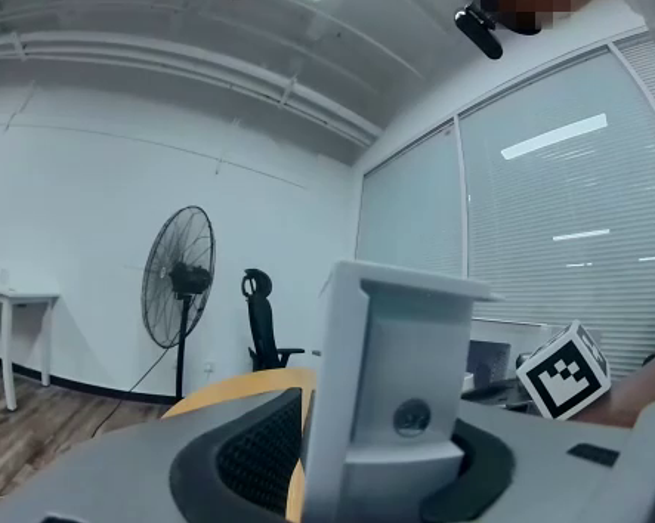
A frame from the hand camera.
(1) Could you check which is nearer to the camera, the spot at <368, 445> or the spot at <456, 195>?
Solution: the spot at <368, 445>
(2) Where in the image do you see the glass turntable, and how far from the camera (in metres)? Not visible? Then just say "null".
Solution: null
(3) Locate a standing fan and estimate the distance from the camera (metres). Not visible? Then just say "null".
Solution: <179, 291>, 1.09 m
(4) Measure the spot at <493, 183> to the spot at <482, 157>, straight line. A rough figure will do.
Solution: 0.21 m
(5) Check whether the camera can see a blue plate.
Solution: nope
